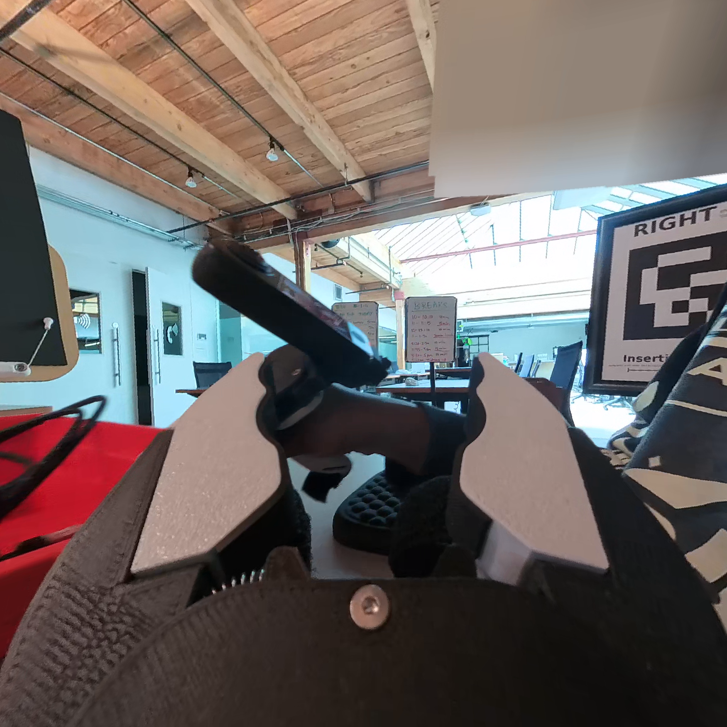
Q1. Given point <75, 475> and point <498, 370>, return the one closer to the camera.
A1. point <498, 370>

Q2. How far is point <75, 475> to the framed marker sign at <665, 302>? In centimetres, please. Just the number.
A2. 76.7

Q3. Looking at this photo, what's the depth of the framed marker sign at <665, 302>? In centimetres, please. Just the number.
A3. 49.2

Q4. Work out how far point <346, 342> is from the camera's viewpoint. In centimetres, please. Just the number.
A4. 20.4

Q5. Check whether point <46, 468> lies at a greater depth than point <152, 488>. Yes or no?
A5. yes

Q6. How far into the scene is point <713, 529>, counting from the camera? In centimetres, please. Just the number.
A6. 13.2

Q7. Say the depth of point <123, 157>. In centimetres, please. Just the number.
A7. 418.1

